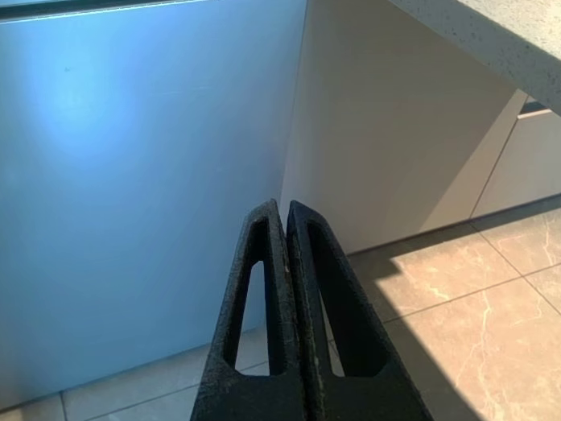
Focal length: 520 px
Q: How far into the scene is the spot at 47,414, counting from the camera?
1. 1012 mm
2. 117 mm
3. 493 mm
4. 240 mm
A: 1. 1012 mm
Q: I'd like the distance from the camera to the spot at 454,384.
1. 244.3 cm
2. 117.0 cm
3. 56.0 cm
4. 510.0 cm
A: 2. 117.0 cm
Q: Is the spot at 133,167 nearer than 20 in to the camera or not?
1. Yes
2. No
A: 2. No
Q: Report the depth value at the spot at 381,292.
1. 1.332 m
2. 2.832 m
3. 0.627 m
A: 1. 1.332 m
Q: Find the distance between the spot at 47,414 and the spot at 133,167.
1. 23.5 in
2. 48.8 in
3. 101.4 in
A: 1. 23.5 in
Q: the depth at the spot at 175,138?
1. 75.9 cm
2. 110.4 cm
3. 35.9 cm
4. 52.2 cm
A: 1. 75.9 cm
